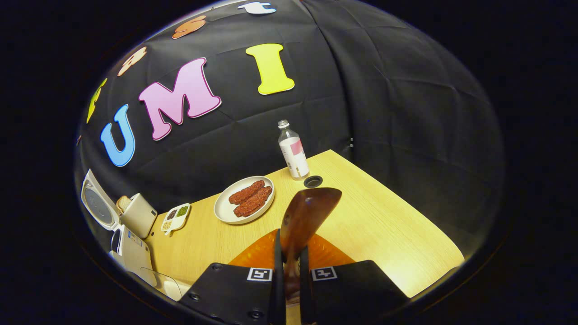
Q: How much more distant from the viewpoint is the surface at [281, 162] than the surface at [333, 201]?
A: 609 millimeters
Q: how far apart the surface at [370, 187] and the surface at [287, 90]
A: 546 millimeters
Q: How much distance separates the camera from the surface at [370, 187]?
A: 327 millimeters
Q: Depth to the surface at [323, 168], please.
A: 475 millimeters
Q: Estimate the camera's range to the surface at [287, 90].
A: 564 millimeters
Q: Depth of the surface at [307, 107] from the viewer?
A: 631 millimeters
